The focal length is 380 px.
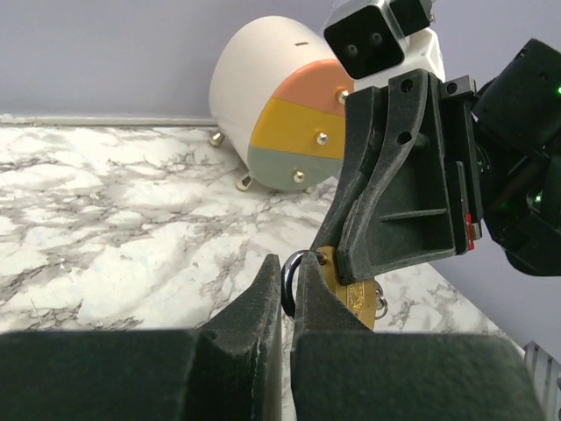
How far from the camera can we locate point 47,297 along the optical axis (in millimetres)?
364

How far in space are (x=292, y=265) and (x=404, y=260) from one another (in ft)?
0.231

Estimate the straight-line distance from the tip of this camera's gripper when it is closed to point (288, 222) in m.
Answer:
0.486

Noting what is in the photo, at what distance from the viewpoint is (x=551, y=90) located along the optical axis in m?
0.226

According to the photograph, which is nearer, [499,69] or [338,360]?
[338,360]

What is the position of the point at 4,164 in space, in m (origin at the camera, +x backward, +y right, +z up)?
(-0.464, -0.316, 0.053)

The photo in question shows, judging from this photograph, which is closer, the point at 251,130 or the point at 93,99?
the point at 251,130

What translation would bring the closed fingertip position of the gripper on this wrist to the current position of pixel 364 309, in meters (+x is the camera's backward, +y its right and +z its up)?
(-0.011, 0.030, -0.022)

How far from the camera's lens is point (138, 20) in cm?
57.0

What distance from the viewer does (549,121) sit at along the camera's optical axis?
0.752ft

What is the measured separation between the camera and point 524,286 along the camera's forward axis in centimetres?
67.4

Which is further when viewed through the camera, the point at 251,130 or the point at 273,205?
the point at 273,205

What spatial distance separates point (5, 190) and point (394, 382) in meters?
0.509

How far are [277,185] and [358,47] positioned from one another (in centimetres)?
42.9

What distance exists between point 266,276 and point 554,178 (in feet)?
0.743

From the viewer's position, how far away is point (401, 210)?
185 millimetres

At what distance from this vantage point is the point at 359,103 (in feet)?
0.716

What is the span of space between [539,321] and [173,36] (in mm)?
821

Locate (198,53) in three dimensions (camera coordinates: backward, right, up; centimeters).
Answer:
(-67.7, -14.1, 27.4)

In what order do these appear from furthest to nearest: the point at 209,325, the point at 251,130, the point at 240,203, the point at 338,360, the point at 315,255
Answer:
1. the point at 240,203
2. the point at 251,130
3. the point at 315,255
4. the point at 209,325
5. the point at 338,360

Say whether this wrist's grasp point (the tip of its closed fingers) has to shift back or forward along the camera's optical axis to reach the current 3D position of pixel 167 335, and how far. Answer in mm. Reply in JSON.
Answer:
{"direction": "back", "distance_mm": 114}

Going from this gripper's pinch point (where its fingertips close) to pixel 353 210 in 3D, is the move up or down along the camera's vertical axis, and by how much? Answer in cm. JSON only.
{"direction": "up", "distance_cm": 2.1}

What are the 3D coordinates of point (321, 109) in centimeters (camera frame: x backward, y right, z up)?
(-57.5, 6.3, 15.4)

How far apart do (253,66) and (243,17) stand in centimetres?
17.8

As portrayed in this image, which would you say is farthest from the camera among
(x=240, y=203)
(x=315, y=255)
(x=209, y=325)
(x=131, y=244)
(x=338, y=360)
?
(x=240, y=203)

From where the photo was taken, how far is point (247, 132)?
569 mm

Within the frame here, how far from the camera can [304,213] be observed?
26.67 inches
